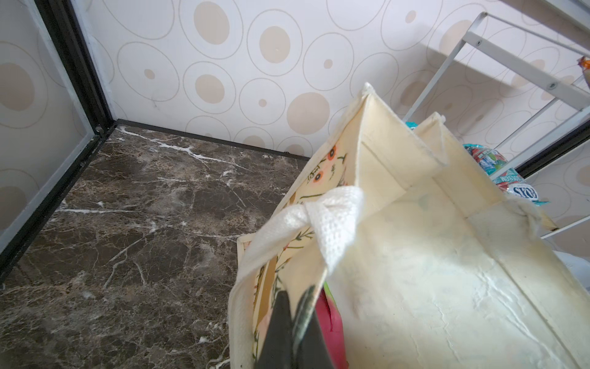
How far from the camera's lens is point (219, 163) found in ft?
1.455

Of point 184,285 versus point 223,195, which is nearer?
point 184,285

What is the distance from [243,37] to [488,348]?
20.47 inches

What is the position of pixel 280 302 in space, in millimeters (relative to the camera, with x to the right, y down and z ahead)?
(-5, 45, 84)

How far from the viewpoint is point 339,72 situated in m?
0.434

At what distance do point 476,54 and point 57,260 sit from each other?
785 mm

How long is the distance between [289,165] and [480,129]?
1.791ft

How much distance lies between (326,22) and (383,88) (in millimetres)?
188

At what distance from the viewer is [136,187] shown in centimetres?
35.5

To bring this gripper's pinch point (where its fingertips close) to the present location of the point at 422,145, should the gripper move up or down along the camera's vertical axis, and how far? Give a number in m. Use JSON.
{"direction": "up", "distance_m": 0.076}

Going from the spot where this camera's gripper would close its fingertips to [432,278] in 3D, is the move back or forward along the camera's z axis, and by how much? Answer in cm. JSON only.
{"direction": "forward", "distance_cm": 14.0}

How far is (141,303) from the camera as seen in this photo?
264 mm

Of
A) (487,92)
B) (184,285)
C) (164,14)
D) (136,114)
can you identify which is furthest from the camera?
(487,92)

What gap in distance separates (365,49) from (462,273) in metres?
0.387

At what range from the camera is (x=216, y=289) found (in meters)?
0.299

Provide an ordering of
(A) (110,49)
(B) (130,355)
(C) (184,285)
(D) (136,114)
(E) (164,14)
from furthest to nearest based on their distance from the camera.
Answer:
1. (D) (136,114)
2. (A) (110,49)
3. (E) (164,14)
4. (C) (184,285)
5. (B) (130,355)

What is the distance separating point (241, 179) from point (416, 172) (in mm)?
345

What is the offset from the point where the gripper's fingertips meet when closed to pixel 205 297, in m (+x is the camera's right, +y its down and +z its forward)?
(-0.121, 0.096, 0.196)

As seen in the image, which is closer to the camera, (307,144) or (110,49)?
(110,49)

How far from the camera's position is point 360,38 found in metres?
0.390

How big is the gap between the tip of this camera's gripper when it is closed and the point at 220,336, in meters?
0.238

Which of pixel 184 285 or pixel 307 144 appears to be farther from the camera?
pixel 307 144

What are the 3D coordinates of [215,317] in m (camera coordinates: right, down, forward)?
(-0.105, 0.168, 0.280)

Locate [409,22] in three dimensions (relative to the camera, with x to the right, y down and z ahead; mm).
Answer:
(216, -280, 378)

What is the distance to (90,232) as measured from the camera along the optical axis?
0.294 m

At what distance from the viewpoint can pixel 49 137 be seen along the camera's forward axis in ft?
1.142

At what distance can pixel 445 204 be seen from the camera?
20.4cm
